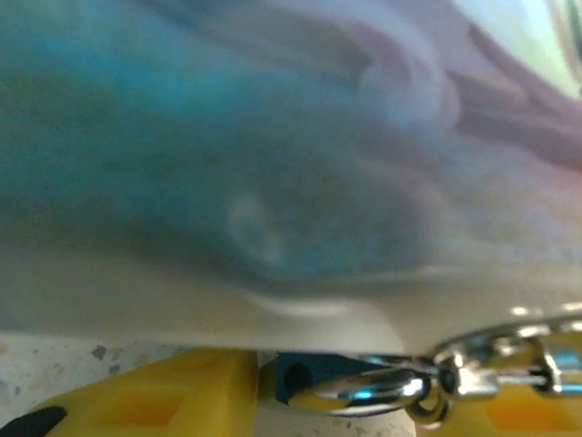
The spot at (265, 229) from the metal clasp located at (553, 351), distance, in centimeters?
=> Roughly 4.1 centimeters.
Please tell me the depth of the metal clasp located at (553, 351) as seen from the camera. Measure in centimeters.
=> It's about 6.0 centimeters away.
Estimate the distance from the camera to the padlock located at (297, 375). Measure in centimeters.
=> Somewhere near 8.9 centimeters.
